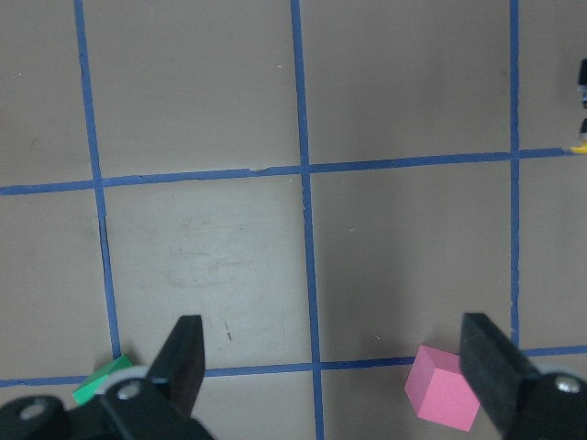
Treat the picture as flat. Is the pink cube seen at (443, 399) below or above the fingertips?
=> below
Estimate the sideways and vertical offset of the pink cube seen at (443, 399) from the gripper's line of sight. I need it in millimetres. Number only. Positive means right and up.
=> (134, -210)
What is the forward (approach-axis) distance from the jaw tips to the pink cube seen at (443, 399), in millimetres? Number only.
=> 261
